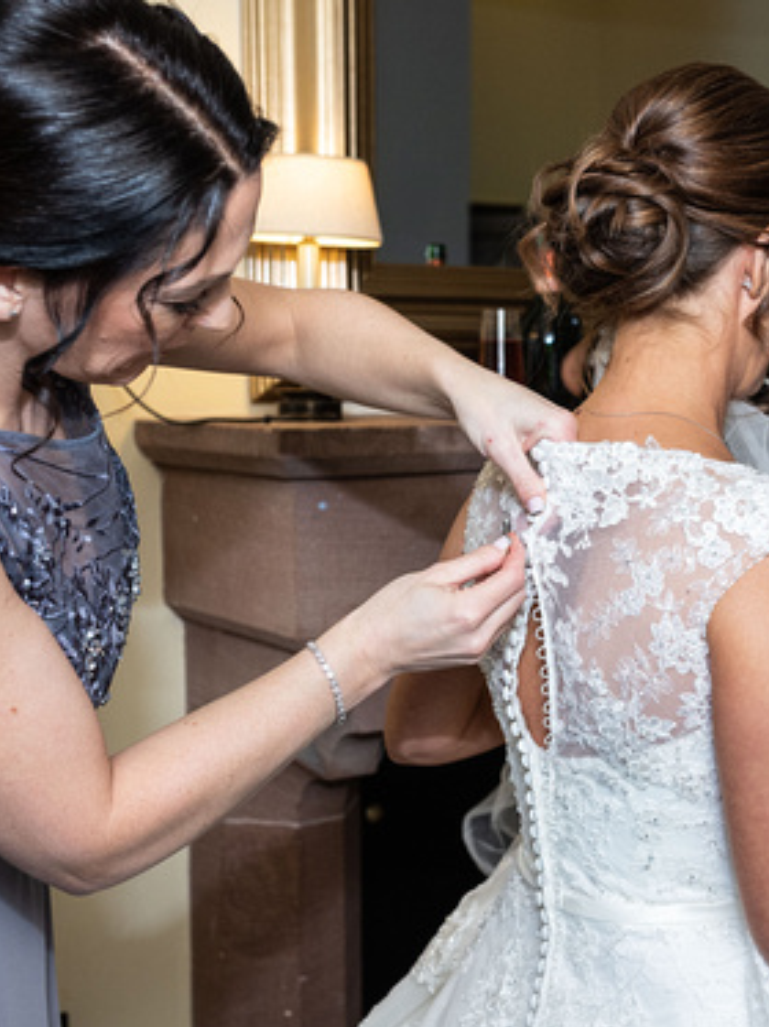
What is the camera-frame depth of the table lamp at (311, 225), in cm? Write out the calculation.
Edge pixels: (341, 156), (302, 418)
Actual span across the view ≈ 37.0 cm
Span in pixels = √((341 − 302)² + (418 − 156)²) = 265 px
Focal length ≈ 1430 px
Distance = focal length × actual span ÷ span in pixels = 1430 × 37.0 ÷ 265 = 199.7 cm
